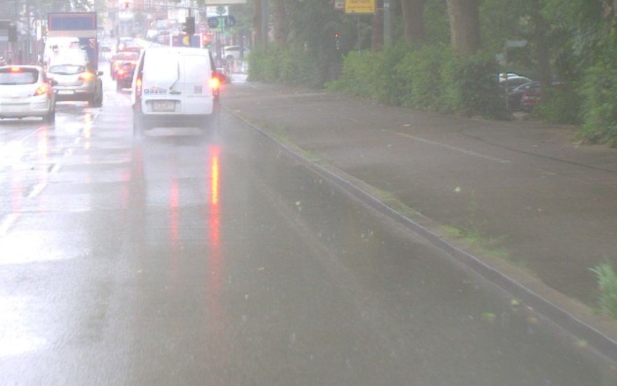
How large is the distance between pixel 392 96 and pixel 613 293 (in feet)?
196

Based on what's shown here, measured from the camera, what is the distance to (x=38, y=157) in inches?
2317

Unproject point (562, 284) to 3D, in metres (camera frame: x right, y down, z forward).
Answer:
(1.60, 0.58, 15.32)

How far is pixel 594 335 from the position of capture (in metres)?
13.1

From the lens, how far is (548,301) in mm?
14890

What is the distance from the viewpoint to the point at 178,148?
47.0m

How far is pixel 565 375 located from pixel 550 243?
6.56m

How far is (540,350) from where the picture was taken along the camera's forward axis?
42.9ft

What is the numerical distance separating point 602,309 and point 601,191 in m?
10.5

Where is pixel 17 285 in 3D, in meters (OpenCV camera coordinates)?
(-2.00, 0.63, 16.56)

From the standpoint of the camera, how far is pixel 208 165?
47.1 m

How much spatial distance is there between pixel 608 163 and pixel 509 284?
13572 mm

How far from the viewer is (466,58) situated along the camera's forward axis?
55427 millimetres

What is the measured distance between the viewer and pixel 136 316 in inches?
565

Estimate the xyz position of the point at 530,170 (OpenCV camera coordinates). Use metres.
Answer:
(2.63, -0.28, 28.78)

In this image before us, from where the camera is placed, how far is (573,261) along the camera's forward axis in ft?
55.5
